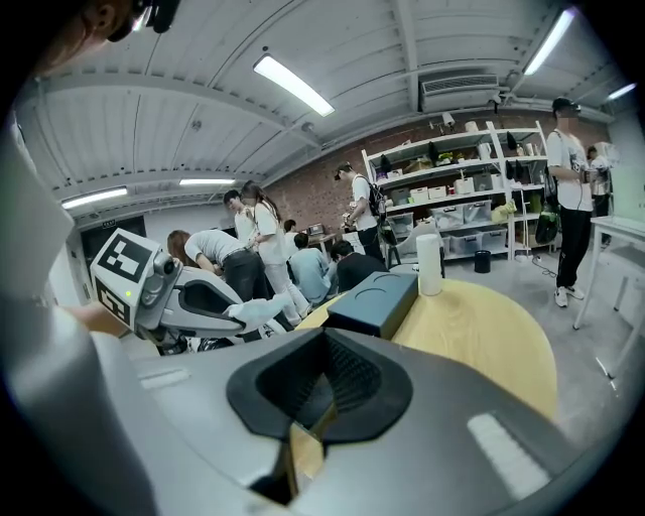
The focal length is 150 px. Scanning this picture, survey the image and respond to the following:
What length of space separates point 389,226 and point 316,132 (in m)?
2.501

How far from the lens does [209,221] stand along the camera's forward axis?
13.674 ft

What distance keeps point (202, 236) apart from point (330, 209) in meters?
2.716

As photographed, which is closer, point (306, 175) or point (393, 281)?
point (393, 281)

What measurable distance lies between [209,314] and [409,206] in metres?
2.476

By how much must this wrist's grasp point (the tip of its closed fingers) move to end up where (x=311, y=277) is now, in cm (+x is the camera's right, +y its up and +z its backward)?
(-14.6, -21.7, -164.1)

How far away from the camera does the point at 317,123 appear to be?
7.626 feet

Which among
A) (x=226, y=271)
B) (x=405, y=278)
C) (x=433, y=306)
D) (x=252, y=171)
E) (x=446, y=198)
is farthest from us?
(x=252, y=171)

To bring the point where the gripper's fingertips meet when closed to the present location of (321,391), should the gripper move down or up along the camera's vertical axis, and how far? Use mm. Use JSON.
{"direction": "down", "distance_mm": 181}

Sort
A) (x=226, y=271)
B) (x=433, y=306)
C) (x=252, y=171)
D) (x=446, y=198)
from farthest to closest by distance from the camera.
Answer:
(x=252, y=171) → (x=446, y=198) → (x=226, y=271) → (x=433, y=306)

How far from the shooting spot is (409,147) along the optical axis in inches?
68.67

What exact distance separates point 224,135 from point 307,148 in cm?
182.3

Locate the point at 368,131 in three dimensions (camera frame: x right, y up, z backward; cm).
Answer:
(82.5, 234.8, -238.4)

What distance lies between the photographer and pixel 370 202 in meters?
1.713

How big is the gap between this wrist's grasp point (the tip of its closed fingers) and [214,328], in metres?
0.139

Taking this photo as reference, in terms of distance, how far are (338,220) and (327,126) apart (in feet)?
6.424

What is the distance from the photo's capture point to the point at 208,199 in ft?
12.570

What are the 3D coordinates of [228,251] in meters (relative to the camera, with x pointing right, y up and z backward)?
(-0.725, 0.022, -1.029)

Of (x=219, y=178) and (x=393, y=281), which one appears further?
(x=219, y=178)

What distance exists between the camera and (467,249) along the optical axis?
5.373 ft

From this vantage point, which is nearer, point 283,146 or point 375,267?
point 375,267

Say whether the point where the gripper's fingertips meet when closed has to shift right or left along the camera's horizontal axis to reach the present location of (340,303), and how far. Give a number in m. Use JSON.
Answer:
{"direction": "right", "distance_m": 0.045}

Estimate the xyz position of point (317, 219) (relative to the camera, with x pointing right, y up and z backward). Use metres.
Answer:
(-0.169, 0.836, -3.548)

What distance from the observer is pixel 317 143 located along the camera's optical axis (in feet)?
9.257

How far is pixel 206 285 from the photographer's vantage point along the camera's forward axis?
7.35 inches

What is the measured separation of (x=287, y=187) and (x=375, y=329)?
4.155 meters

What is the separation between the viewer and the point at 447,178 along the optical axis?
6.609 ft
